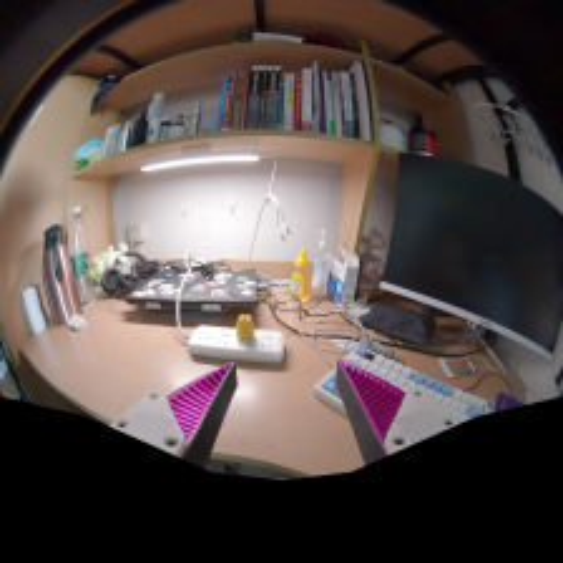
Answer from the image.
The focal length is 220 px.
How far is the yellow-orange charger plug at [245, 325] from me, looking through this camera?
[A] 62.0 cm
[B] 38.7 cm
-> [B]
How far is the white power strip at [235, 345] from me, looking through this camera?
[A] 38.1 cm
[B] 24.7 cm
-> [A]
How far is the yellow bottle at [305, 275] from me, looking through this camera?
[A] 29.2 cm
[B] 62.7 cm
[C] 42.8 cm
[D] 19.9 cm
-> [B]
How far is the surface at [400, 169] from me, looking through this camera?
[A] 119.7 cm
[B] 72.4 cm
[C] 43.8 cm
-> [C]
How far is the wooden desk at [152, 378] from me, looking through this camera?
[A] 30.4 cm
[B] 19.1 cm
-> [A]
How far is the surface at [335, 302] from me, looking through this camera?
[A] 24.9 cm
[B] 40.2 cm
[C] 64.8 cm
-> [C]
